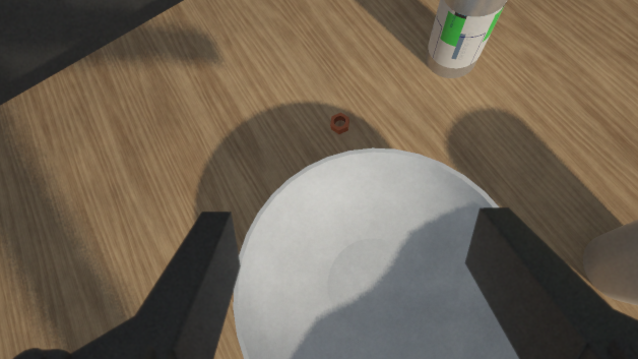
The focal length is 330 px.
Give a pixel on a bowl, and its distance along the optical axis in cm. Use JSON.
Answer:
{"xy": [367, 266], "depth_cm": 25.7}

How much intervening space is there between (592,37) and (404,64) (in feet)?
0.553

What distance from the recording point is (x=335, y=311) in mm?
251

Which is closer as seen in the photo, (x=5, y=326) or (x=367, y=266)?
(x=367, y=266)

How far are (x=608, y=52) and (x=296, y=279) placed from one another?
33.7 cm

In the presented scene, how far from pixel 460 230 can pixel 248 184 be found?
181mm

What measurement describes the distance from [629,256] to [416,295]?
0.129 m

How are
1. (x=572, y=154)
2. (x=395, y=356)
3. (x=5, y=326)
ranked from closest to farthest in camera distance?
1. (x=395, y=356)
2. (x=572, y=154)
3. (x=5, y=326)

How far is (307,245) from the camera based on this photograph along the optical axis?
10.22 inches

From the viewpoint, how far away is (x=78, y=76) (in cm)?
36.6

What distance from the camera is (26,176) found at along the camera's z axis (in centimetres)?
33.4

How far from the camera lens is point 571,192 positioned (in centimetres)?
25.7

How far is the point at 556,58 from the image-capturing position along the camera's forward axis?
0.963ft

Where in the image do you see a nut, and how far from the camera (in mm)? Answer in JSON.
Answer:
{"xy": [339, 118], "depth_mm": 301}

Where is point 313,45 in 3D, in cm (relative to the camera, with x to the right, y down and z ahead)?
(-0.6, -13.8, 33.5)

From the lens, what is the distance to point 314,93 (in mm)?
317

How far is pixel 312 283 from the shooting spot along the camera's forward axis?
0.257m

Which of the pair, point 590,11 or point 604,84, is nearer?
point 604,84

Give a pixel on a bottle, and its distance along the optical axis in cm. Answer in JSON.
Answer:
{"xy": [461, 33], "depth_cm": 24.9}

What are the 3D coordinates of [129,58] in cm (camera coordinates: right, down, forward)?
(-21.2, -13.5, 36.4)
